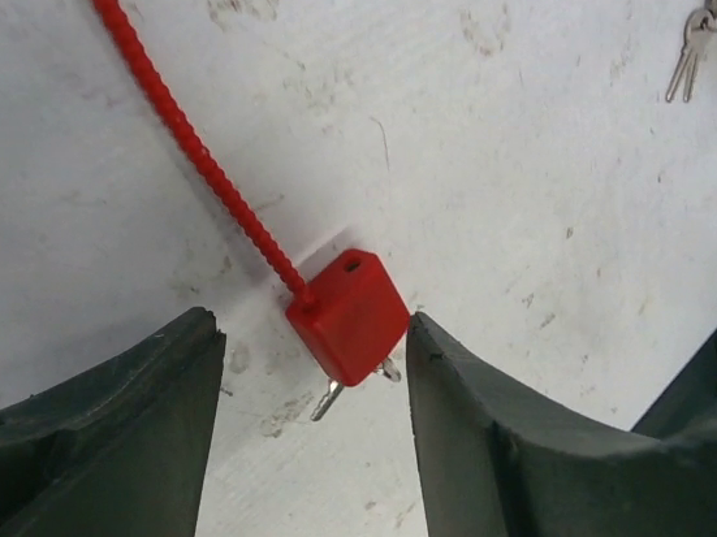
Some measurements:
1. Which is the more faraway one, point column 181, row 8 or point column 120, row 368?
point column 181, row 8
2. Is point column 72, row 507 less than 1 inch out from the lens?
No
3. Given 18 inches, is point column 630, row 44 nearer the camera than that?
Yes
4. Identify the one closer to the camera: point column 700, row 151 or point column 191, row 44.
point column 191, row 44
